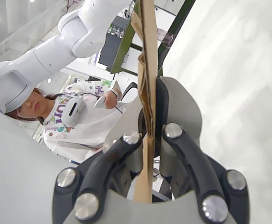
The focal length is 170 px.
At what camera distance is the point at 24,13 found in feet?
15.64

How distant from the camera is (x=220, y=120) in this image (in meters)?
0.29

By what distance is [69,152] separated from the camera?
3.074 feet

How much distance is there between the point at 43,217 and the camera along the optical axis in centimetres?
41.2

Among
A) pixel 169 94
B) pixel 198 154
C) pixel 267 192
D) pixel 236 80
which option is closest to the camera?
pixel 198 154

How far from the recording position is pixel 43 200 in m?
0.42

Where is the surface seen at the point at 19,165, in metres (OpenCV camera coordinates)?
(-0.249, 0.112, 0.402)

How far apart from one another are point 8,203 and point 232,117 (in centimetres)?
45.5

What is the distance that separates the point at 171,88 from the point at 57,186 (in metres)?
0.07

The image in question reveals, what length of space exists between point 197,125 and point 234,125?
20.4 cm

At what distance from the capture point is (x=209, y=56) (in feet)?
1.17

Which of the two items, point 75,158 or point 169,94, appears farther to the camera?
point 75,158

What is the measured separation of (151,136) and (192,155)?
0.111ft

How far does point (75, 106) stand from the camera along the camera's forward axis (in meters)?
0.91

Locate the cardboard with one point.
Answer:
(145, 15)

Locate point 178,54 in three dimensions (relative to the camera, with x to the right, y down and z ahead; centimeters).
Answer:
(14.1, -20.1, 54.8)

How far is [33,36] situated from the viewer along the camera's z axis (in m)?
5.47

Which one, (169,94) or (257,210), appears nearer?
(169,94)
